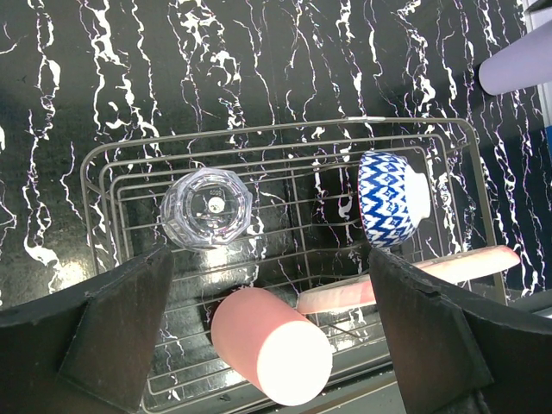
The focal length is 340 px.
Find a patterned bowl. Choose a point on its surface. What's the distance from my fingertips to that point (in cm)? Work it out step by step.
Where the fingertips would meet: pixel (272, 254), depth ≈ 14.9 cm
Patterned bowl: pixel (393, 193), depth ≈ 33.4 cm
Forward = object depth - fingertip depth = 33.4 - 14.9 = 18.5 cm
Right of the fingertips ≈ 11.8 cm
Down from the fingertips ≈ -3.6 cm
Total distance = √(forward² + right² + down²) = √(18.5² + 11.8² + (-3.6)²) = 22.2 cm
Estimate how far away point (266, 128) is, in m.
0.41
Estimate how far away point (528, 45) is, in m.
0.47
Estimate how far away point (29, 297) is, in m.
0.32
